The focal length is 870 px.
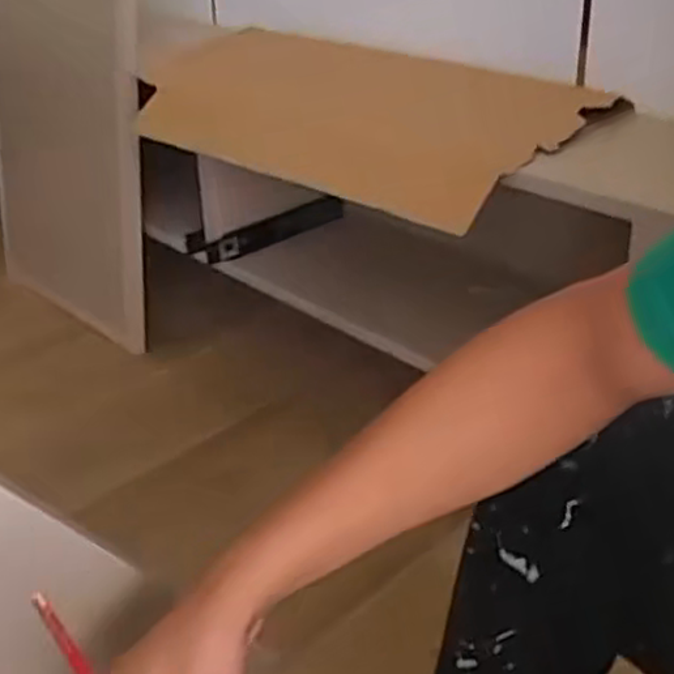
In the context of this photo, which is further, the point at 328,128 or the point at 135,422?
the point at 135,422

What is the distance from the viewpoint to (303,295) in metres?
1.362

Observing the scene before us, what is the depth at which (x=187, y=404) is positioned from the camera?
137.8cm

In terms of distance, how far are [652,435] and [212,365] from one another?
907 millimetres

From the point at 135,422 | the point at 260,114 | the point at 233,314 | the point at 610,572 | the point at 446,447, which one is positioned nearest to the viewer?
the point at 446,447

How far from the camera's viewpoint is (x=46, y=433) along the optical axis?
1.289m

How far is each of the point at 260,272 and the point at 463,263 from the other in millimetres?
326

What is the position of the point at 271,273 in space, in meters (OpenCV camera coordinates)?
(-0.103, -0.099, 1.370)

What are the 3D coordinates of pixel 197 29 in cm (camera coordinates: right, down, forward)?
(-24.2, -53.4, 150.2)

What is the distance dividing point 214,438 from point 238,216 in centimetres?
34.8

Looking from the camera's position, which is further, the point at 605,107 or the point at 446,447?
the point at 605,107

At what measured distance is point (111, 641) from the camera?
641 millimetres

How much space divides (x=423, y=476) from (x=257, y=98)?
0.819 metres

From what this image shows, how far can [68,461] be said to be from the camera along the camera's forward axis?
1299 millimetres

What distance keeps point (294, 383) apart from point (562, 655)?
0.808m

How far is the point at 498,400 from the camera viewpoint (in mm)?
471

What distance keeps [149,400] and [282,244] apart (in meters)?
0.316

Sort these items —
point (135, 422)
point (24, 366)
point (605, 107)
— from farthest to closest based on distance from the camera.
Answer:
point (24, 366) > point (135, 422) > point (605, 107)

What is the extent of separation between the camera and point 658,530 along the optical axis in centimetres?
61.6

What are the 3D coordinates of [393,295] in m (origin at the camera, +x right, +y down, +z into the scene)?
(0.089, -0.065, 1.367)

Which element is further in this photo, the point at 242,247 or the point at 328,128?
the point at 242,247

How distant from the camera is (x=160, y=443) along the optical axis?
53.24 inches

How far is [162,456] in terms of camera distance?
4.441 ft
